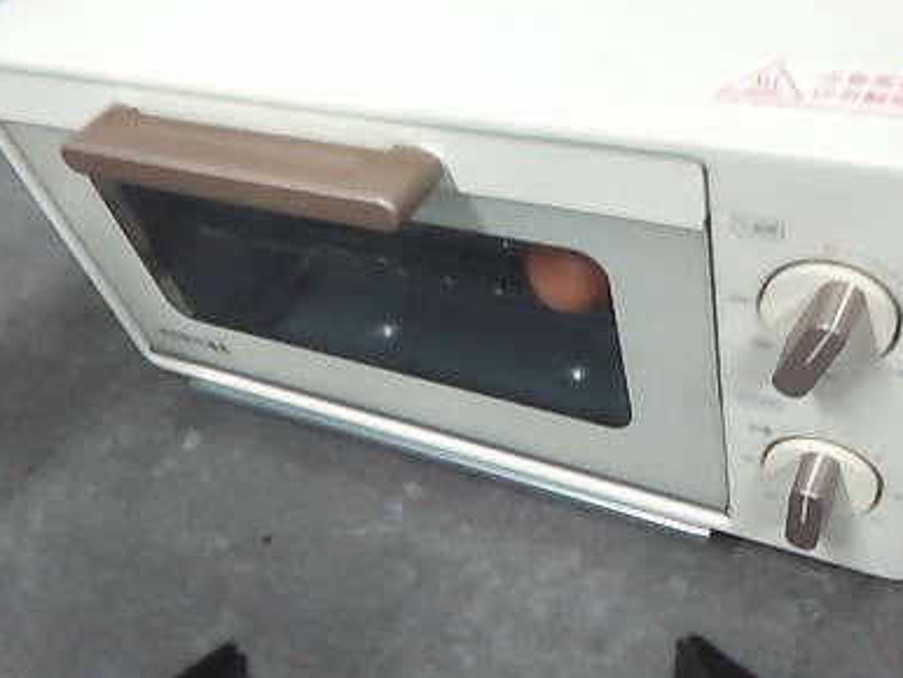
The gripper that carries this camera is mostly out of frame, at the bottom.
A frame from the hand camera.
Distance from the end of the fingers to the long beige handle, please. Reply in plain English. Straight-line range from the fingertips to the long beige handle: 8.3in.
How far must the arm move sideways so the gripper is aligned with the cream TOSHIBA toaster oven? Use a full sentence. The left/right gap between the gripper fingers and the cream TOSHIBA toaster oven measures 1.6in right.
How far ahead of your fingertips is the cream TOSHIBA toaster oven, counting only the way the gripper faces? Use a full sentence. The axial distance from the jaws to the cream TOSHIBA toaster oven is 7.3in.
